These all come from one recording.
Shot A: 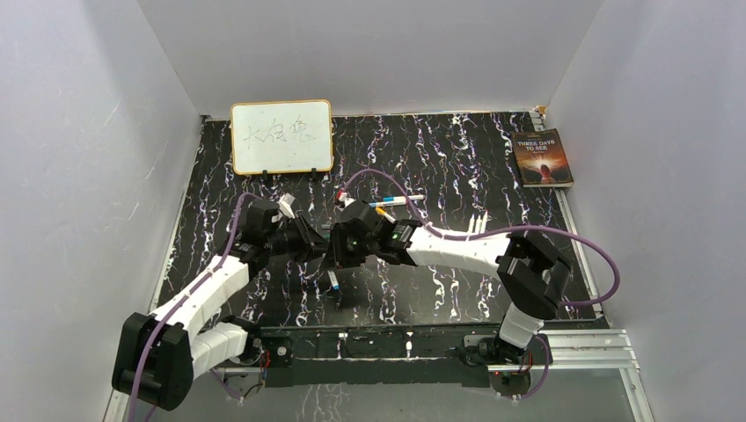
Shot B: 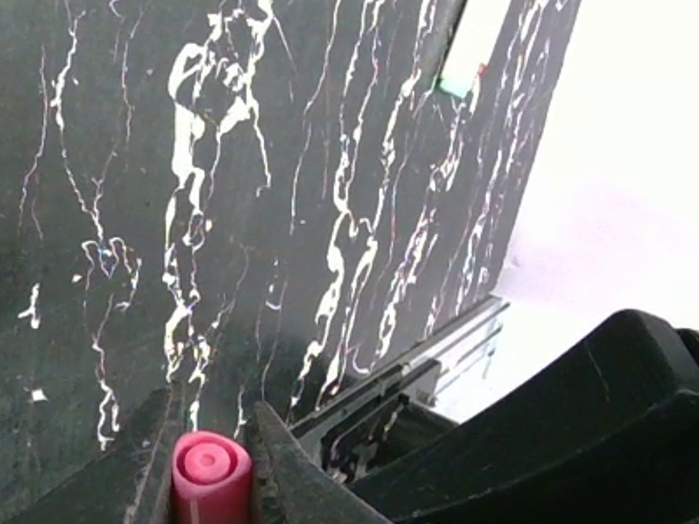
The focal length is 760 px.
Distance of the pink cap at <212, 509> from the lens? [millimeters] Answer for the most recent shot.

106 mm

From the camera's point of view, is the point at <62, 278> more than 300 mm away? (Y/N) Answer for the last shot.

N

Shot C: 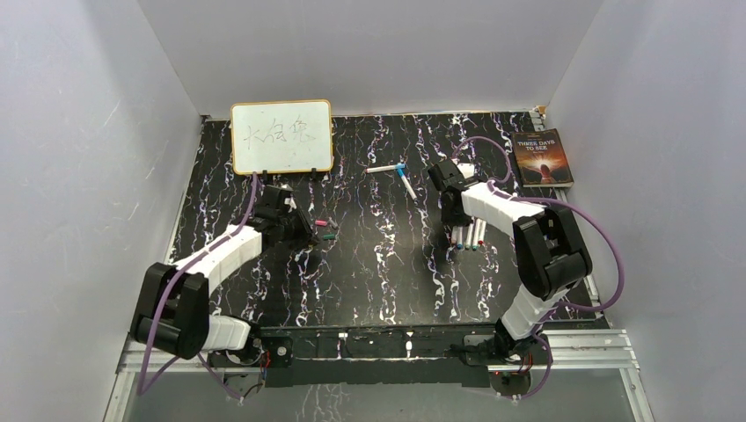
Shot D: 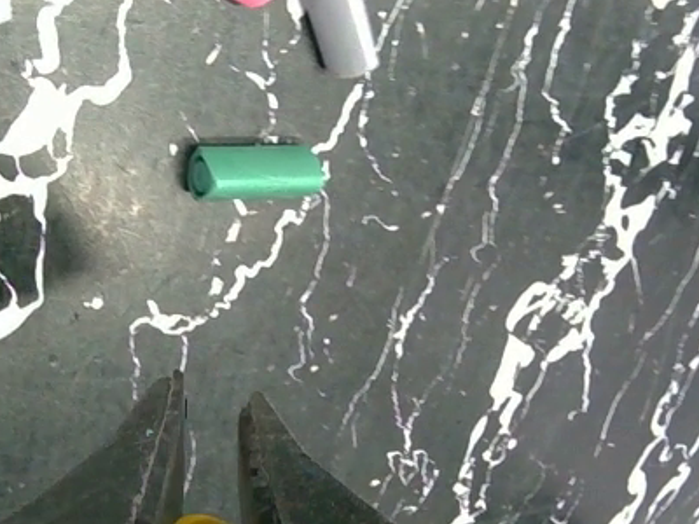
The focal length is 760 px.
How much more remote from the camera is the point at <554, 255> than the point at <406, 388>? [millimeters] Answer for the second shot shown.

206 mm

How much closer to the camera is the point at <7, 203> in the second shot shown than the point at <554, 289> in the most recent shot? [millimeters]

75 mm

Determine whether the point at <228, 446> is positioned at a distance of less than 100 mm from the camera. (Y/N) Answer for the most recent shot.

N

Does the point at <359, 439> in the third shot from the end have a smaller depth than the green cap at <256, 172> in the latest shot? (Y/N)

N

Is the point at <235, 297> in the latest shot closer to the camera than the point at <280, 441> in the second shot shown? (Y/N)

N

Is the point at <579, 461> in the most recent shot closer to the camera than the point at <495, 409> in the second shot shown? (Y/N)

N

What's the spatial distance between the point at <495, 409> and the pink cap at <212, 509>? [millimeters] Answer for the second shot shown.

67 mm

